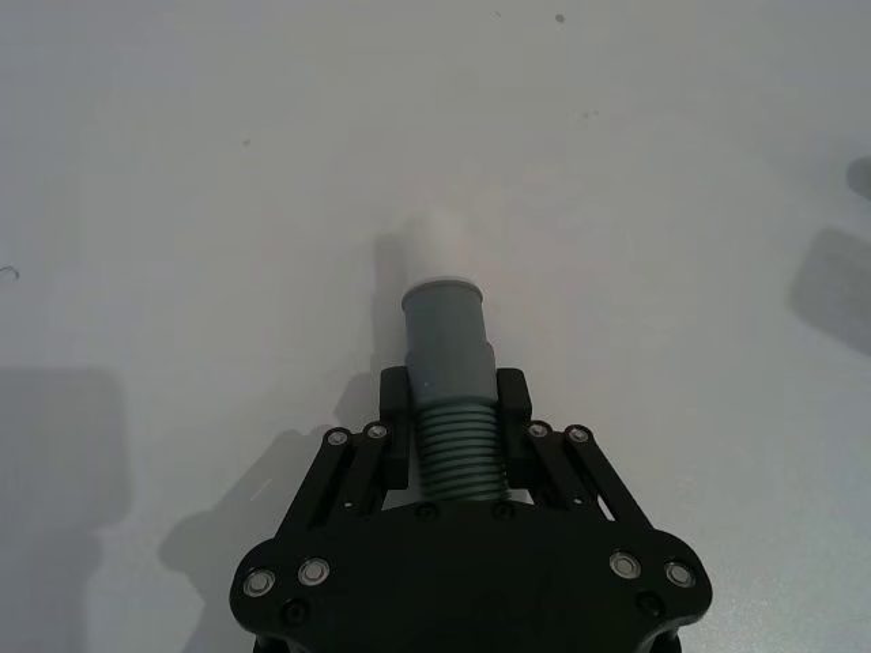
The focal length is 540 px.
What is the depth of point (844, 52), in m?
0.28
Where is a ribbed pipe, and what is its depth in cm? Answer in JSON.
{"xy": [457, 442], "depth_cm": 14.4}
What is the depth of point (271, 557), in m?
0.10
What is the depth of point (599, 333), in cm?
18.3
